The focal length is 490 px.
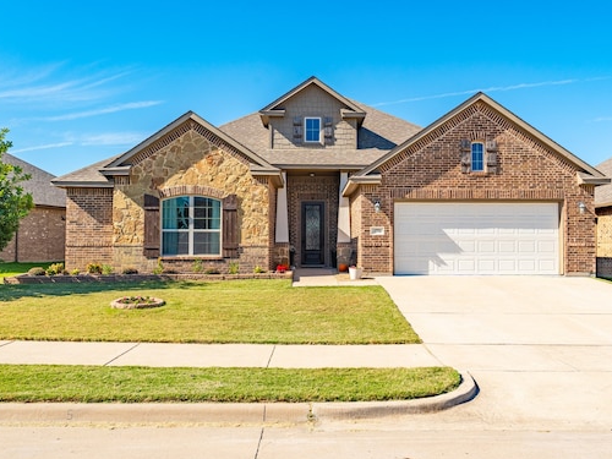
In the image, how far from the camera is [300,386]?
217 inches

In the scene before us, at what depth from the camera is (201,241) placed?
16.1 meters

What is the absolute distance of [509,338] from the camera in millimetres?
8244

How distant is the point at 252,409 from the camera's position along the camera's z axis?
500 centimetres

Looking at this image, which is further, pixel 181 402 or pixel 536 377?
pixel 536 377

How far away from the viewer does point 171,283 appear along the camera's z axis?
14708mm

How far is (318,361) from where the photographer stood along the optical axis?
22.2ft

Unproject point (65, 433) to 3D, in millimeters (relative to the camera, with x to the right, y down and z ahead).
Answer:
(-2242, 1911, 4753)

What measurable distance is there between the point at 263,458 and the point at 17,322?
288 inches

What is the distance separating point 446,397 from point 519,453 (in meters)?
1.17

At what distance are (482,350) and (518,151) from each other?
32.4ft

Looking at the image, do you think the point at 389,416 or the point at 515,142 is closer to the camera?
the point at 389,416

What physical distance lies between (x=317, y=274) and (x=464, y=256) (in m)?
4.97

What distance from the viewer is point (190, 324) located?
29.9 ft

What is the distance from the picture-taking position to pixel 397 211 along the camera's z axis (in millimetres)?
15606

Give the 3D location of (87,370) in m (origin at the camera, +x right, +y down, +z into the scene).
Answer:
(-2.72, 1.76, 6.32)

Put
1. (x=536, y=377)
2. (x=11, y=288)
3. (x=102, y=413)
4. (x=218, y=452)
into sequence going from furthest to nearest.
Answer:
1. (x=11, y=288)
2. (x=536, y=377)
3. (x=102, y=413)
4. (x=218, y=452)

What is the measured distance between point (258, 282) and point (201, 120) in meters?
5.55

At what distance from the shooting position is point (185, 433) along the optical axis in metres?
4.69

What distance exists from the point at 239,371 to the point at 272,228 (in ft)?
35.4

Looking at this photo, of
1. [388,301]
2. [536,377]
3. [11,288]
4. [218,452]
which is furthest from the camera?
[11,288]

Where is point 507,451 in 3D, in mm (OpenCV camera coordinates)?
(1766, 1942, 4210)

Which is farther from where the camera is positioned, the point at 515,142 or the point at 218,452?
the point at 515,142
